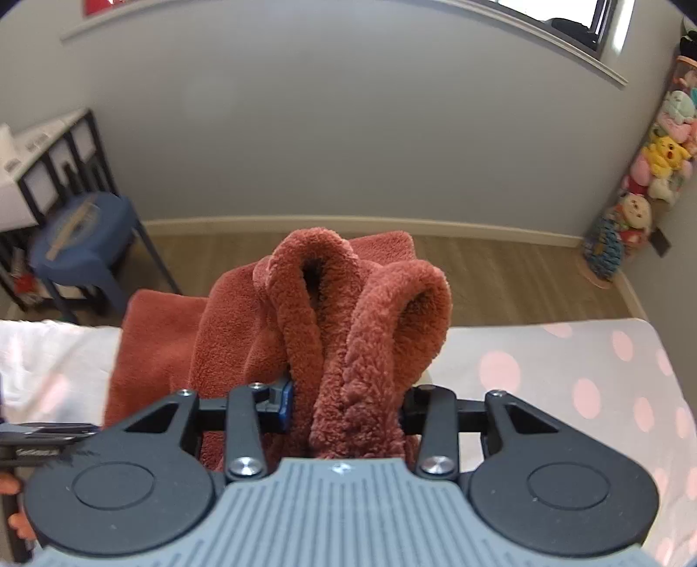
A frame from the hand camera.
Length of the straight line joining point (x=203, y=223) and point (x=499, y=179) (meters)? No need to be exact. 1.13 meters
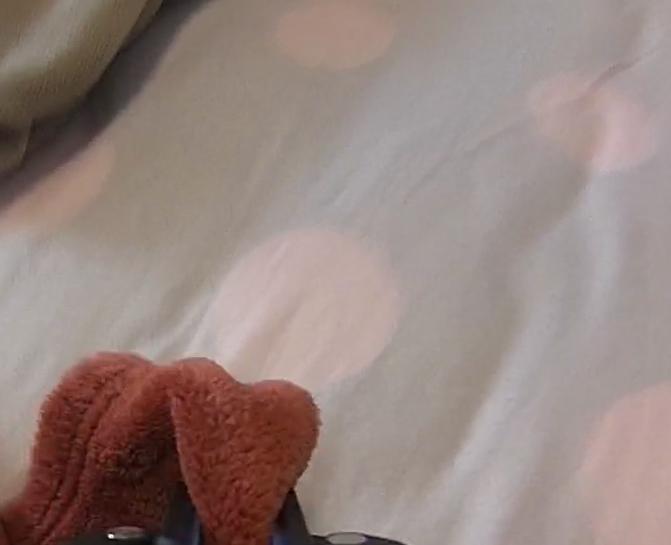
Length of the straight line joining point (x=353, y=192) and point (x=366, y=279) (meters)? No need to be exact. 0.05 meters
